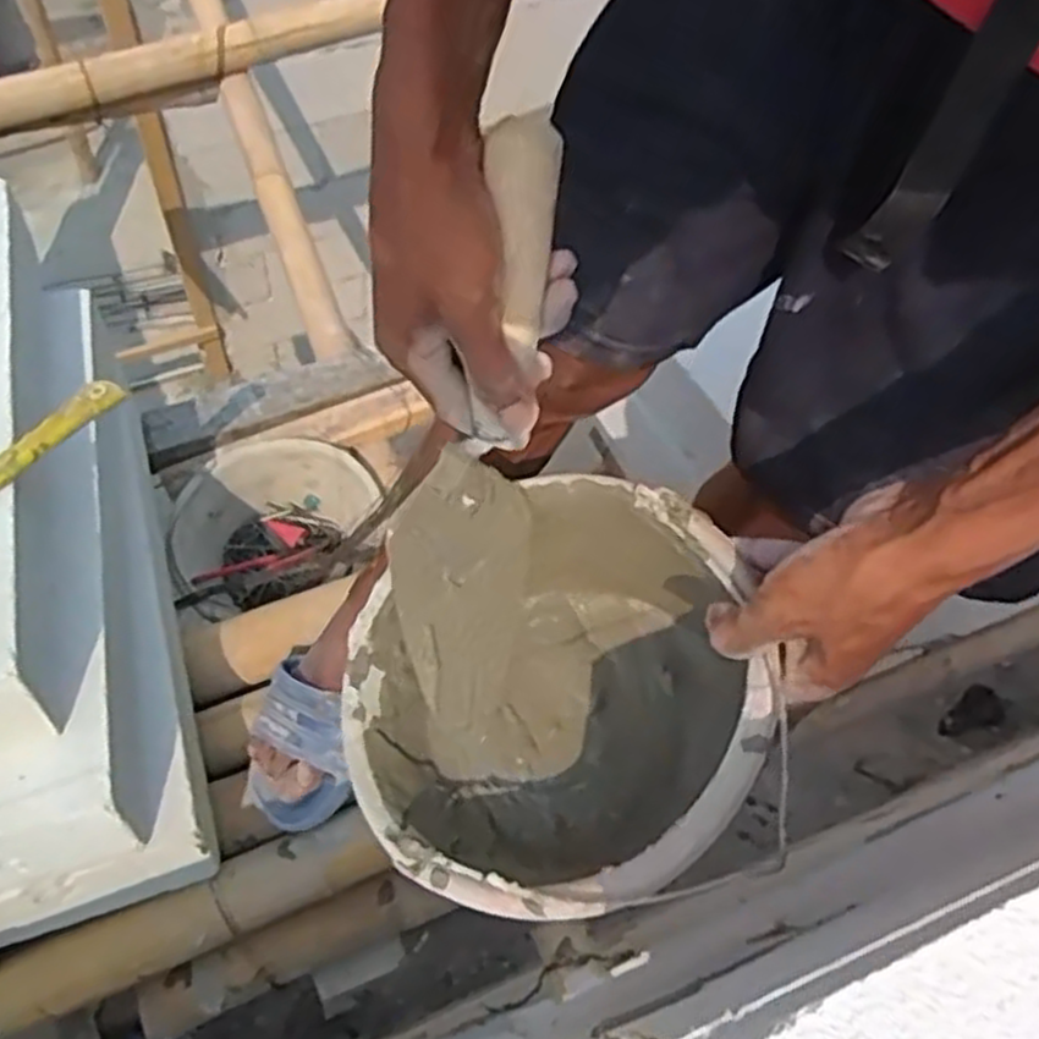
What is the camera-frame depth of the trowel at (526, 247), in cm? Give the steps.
Opposite edges: (506, 118), (402, 503)
True span across the view ~ 19.9 cm
Span in the image = sqrt((506 - 402)**2 + (503 - 118)**2) = 399 px
Focal length ~ 930 px
Depth = focal length * true span / span in the image = 930 * 19.9 / 399 = 46.4 cm
